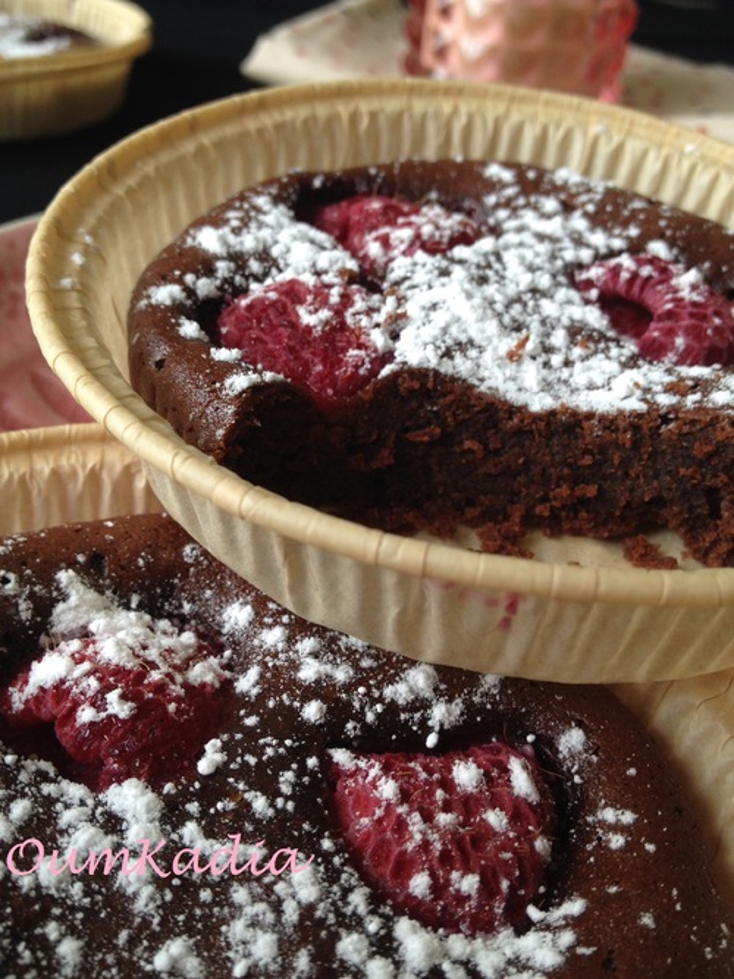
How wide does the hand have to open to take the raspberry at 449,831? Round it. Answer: 2 centimeters
